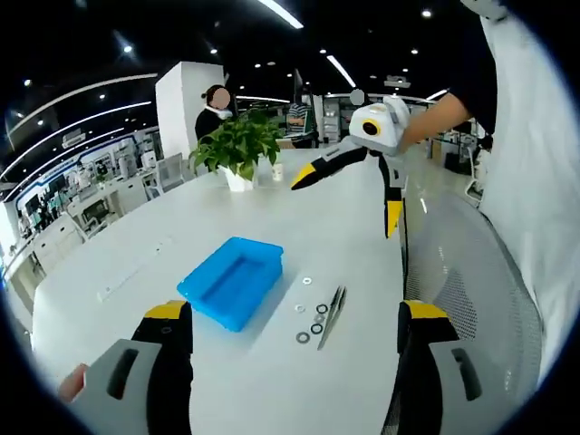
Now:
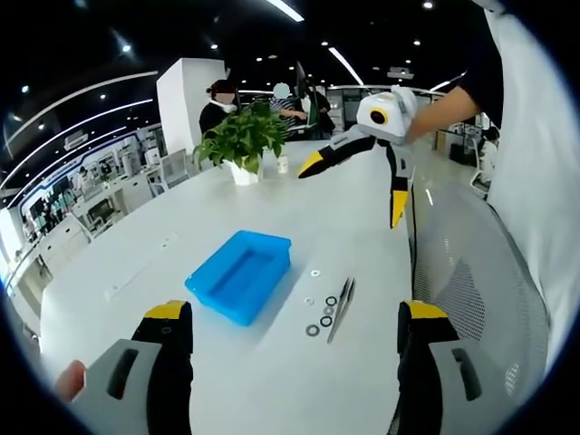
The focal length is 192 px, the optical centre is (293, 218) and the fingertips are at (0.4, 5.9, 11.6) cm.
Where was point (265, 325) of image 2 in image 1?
[256, 331]
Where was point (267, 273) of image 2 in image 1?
[259, 279]
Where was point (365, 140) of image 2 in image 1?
[358, 151]
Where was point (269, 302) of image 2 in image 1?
[260, 308]
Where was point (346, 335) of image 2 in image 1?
[337, 342]
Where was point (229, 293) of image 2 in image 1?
[222, 298]
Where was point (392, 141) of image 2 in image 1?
[385, 152]
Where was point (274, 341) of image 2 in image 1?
[265, 346]
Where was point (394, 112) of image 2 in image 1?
[386, 123]
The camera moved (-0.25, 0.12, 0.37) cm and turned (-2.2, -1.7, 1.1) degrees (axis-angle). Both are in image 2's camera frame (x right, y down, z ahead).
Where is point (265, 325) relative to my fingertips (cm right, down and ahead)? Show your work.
In image 1: (256, 331)
Lens distortion: too large to triangulate
Depth by eye ≈ 24.5 cm
Right of the camera ≈ -4.0 cm
Down from the camera ≈ 15.6 cm
From the fingertips = (right, down, depth) - fingertips = (-4.0, 15.6, 24.5) - (0.4, 5.9, 11.6) = (-4.4, 9.7, 12.9) cm
Between the fingers? no
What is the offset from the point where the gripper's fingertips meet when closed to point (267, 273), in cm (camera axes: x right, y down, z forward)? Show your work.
In image 1: (259, 279)
Lens distortion: small
Corrected for the turn = (259, 279) rotated by (2.2, 1.7, -1.1) degrees = (266, 271)
Shift in y = 271 - 273 = -2 px, too small to triangulate
Depth by eye ≈ 28.0 cm
Right of the camera ≈ -3.9 cm
Down from the camera ≈ 8.3 cm
From the fingertips = (right, down, depth) - fingertips = (-3.9, 8.3, 28.0) - (0.4, 5.9, 11.6) = (-4.3, 2.4, 16.4) cm
Between the fingers? no
